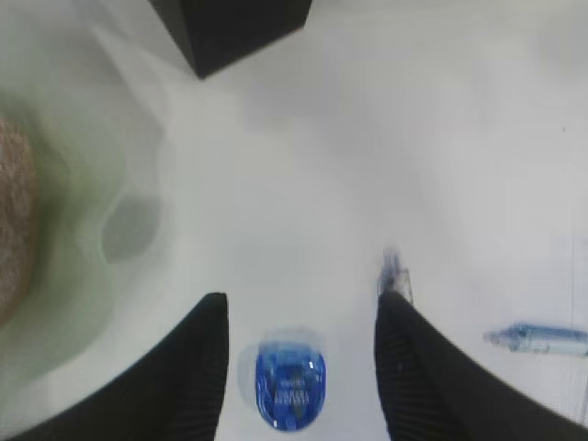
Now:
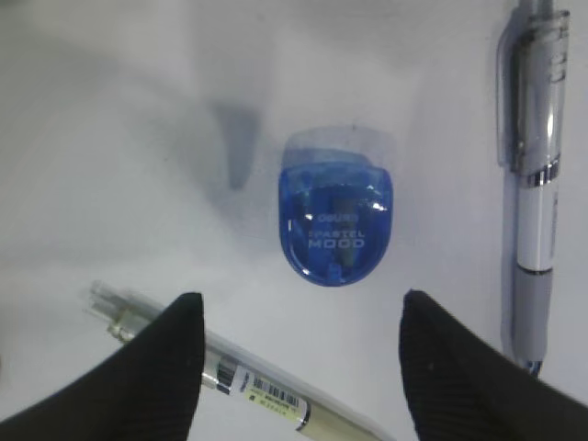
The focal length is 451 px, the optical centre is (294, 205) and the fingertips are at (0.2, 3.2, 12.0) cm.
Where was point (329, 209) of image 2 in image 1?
[287, 378]
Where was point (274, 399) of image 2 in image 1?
out of view
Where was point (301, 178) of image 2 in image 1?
[270, 358]
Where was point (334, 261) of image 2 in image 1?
[291, 413]
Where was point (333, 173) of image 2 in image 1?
[289, 355]
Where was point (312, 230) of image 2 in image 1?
[277, 390]
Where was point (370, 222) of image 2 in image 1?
[312, 387]
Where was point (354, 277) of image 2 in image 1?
[303, 426]
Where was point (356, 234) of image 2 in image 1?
[303, 394]
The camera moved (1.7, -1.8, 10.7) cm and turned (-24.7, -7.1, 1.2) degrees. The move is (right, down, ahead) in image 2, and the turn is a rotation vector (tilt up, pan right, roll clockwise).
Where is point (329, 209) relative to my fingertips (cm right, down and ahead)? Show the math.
Same point in image 1: (287, 378)
Lens distortion: small
Corrected for the turn = (287, 378) rotated by (24.7, 7.1, -1.2) degrees = (344, 175)
Shift in y = 175 - 209 = -34 px
Pixels from centre = 175 - 205 = -30 px
Depth = (focal length * move down - pixels from centre * move ahead) / shift = (451 * (-1.8) - (-30) * 10.7) / (-34) = (-811.8 - (-321)) / (-34) = -490.8 / (-34) = 14.4 cm
Right of the camera = (x - centre x) * depth / focal length = (329 - 294) * 14.4 / 451 = 1.1 cm
Down from the camera = (y - centre y) * depth / focal length = (209 - 205) * 14.4 / 451 = 0.1 cm
From the fingertips = (right, down, depth) - fingertips = (1.1, 0.1, 14.4) - (0.2, 3.2, 12.0) = (0.9, -3.1, 2.4) cm
Would the fingertips close on that exact spot? no
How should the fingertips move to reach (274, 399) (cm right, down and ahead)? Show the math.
Same point in image 1: out of view, so can't triangulate
Depth ≈ 17.4 cm
Right of the camera = (x - centre x) * depth / focal length = (274 - 294) * 17.4 / 451 = -0.8 cm
Down from the camera = (y - centre y) * depth / focal length = (399 - 205) * 17.4 / 451 = 7.5 cm
From the fingertips = (right, down, depth) - fingertips = (-0.8, 7.5, 17.4) - (0.2, 3.2, 12.0) = (-1.0, 4.3, 5.4) cm
Would the fingertips close on that exact spot? no
